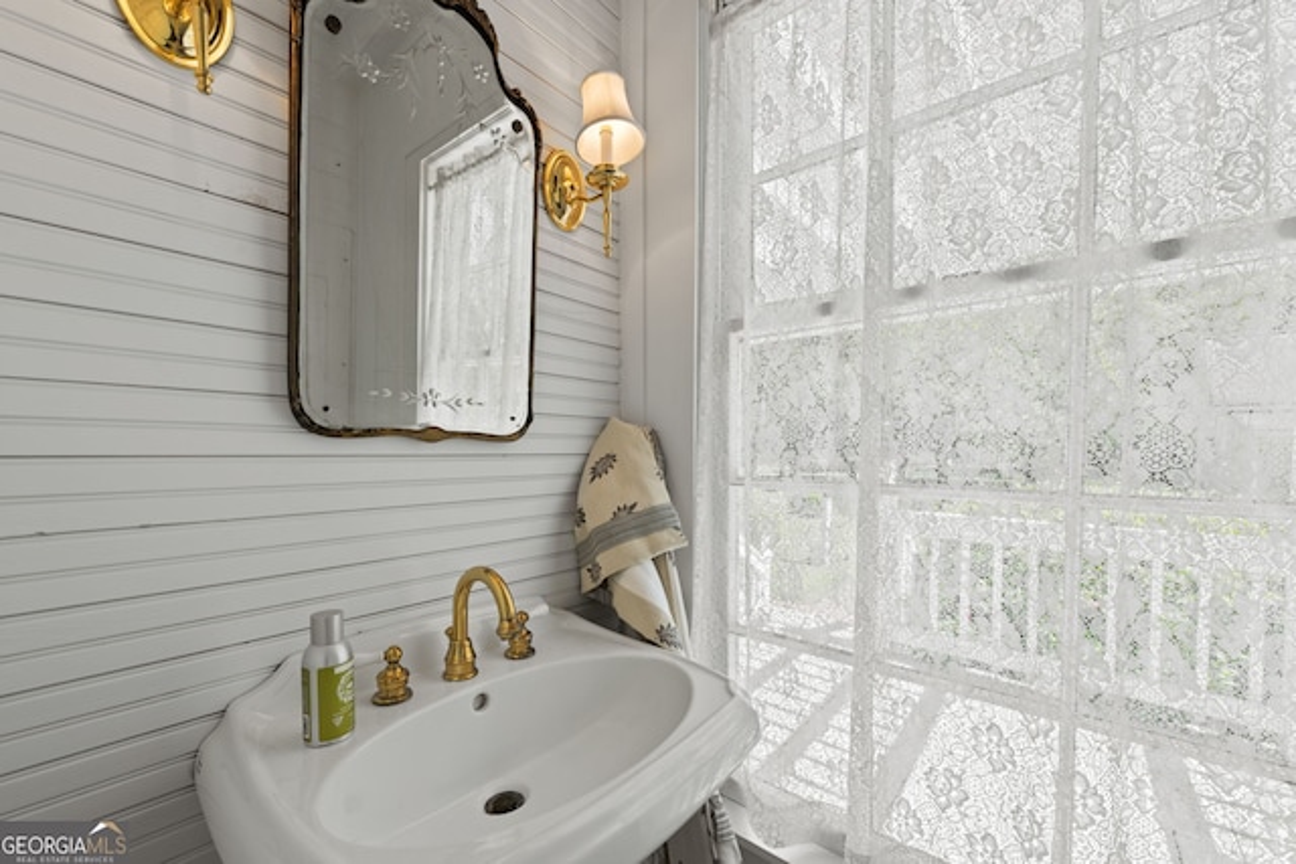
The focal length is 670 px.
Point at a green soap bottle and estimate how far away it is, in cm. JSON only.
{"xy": [327, 682], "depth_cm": 76.5}
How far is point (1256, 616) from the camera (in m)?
0.740
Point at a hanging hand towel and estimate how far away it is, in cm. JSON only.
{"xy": [628, 529], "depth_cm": 116.7}
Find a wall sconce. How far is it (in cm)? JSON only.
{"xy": [598, 152], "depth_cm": 115.9}
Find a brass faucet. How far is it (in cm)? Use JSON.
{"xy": [503, 630], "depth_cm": 95.1}
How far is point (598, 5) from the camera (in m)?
1.313
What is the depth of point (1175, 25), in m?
0.781
